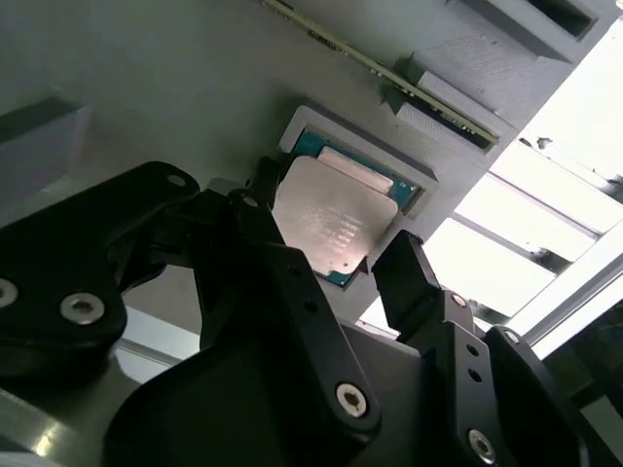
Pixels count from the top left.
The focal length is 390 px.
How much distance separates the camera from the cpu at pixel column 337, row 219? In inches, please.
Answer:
5.7
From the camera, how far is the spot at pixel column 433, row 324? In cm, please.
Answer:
10.5
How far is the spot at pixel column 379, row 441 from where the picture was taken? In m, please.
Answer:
0.063
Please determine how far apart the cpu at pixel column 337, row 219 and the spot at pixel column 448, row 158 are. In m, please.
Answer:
0.047
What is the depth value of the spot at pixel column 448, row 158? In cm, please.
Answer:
14.3
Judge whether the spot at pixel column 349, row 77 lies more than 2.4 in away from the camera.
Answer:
yes
